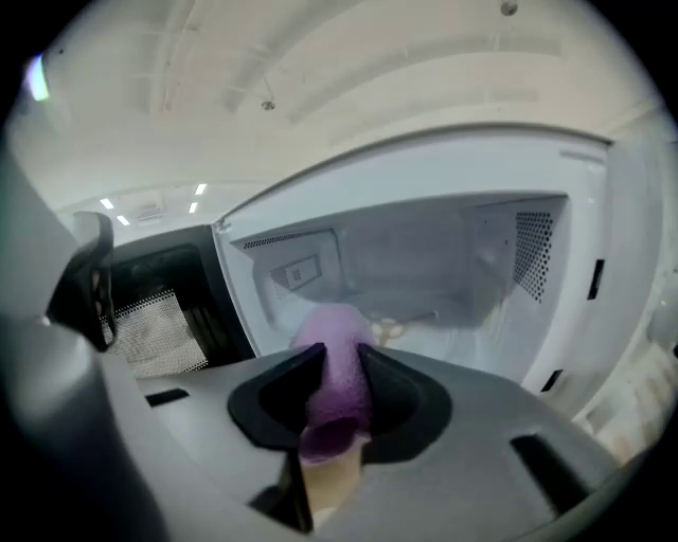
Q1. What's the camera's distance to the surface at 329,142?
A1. 3.94 m

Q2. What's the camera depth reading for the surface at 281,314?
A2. 0.28 m

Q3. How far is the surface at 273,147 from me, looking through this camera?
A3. 2.89 m

